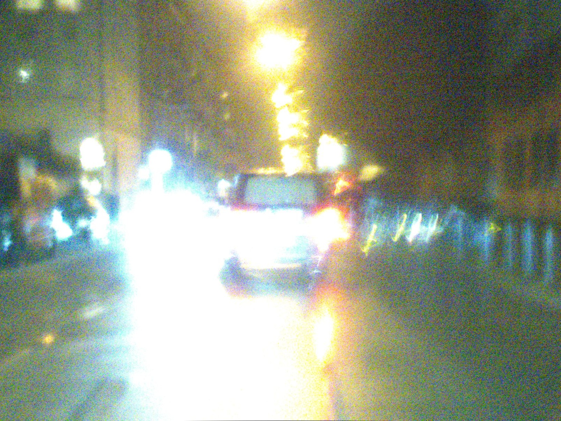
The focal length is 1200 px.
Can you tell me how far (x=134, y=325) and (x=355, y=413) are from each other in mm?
6156

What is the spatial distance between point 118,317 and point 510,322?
4.77 metres

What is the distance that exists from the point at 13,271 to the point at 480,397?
54.5 ft

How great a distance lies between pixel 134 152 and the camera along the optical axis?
70.9 metres

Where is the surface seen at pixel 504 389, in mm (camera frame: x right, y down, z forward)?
(1776, 1407, 9530)

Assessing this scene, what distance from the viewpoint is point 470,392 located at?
924 centimetres

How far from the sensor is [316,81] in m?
36.1

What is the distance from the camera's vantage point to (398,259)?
27.6m

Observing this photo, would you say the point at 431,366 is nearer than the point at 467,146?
Yes

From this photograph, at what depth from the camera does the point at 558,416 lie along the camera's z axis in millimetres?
8255

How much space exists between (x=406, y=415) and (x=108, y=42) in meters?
46.3

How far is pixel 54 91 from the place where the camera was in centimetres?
5049

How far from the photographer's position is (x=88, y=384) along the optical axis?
9.68 metres

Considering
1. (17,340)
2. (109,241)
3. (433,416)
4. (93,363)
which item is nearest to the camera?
(433,416)

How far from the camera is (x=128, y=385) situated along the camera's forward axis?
9627 mm

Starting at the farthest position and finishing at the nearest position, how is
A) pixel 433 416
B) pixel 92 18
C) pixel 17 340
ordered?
pixel 92 18
pixel 17 340
pixel 433 416

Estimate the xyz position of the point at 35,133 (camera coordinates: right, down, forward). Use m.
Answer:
(-9.86, -3.07, 48.44)

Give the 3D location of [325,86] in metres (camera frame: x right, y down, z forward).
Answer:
(1.35, -3.67, 35.90)

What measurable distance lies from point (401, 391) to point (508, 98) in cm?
3575

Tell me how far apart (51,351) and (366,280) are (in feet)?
34.5

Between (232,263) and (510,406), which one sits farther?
(232,263)

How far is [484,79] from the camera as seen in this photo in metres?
45.4
